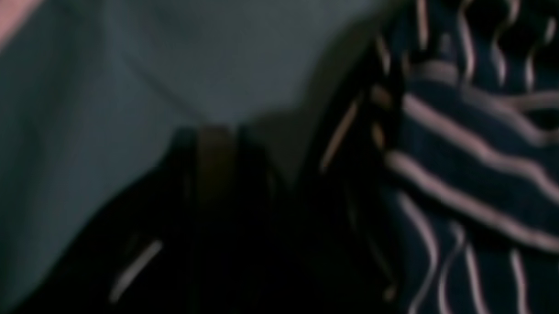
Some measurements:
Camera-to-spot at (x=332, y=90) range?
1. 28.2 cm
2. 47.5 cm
1
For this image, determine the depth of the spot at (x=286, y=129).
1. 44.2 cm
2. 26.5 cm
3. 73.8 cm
2
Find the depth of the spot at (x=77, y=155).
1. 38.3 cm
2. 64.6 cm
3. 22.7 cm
3
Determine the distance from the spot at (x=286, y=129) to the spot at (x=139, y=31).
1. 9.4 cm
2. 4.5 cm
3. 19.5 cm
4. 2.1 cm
1
